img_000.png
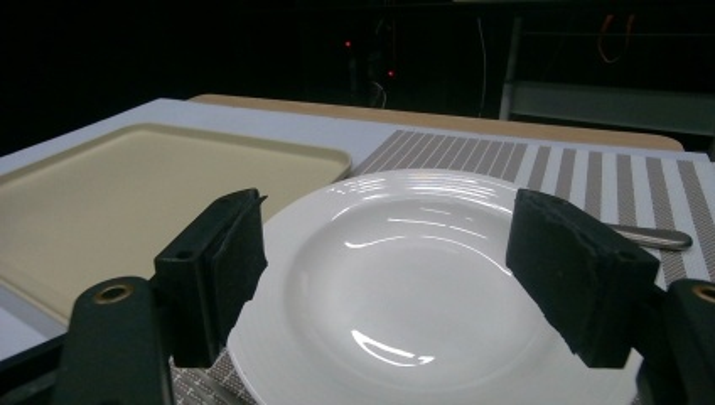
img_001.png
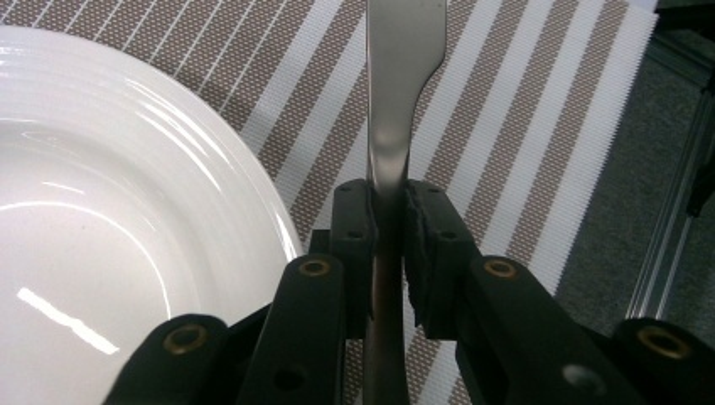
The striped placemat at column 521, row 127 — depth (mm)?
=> 169
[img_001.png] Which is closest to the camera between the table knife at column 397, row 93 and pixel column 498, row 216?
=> table knife at column 397, row 93
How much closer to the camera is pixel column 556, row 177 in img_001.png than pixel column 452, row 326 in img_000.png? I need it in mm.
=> 37
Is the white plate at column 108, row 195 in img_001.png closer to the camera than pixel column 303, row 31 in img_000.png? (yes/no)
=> Yes.
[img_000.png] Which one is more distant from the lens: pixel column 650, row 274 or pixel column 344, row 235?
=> pixel column 344, row 235
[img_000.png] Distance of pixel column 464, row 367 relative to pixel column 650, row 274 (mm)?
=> 135
